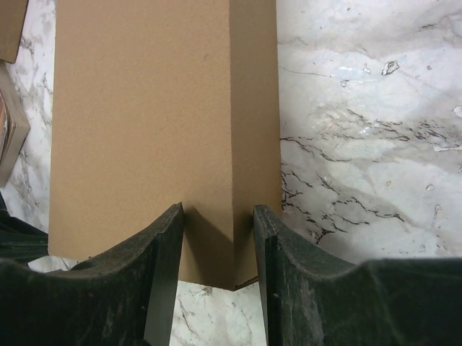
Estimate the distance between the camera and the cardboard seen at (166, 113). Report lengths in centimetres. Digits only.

16.2

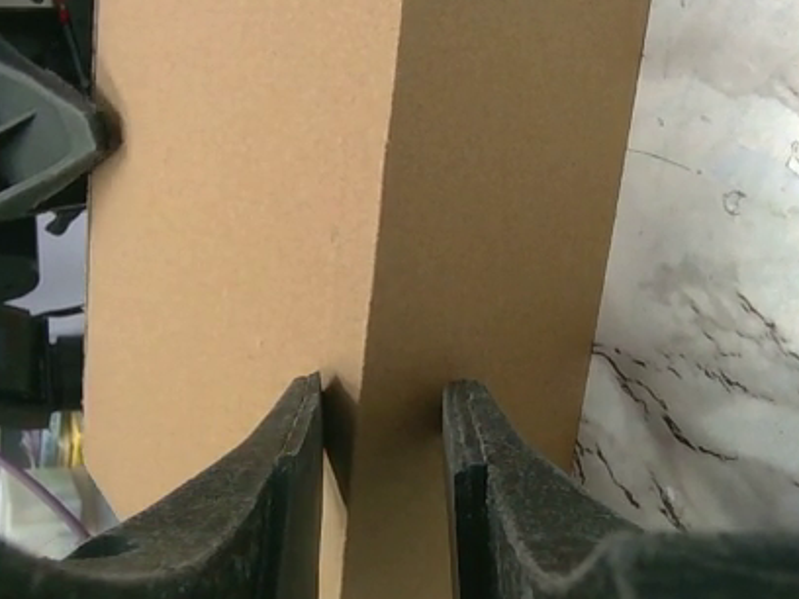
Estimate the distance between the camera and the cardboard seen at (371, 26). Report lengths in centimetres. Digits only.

13.3

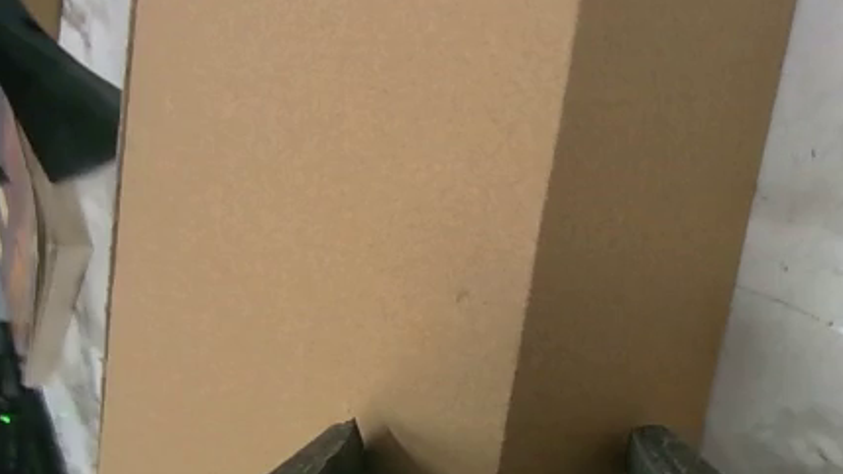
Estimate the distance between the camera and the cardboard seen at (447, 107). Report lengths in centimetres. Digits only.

13.5

